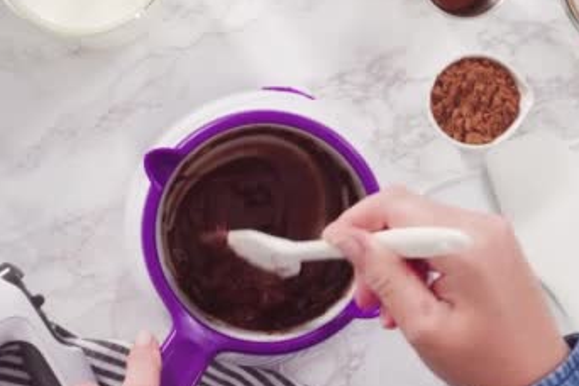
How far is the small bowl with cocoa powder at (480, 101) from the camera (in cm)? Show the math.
Edges: (428, 101), (532, 101)
Physical size: about 8.9 cm
Size in pixels = 532 - 428 = 104 px
Focal length: about 850 px
Distance from the camera = focal length * physical size / size in pixels = 850 * 8.9 / 104 = 72.7 cm
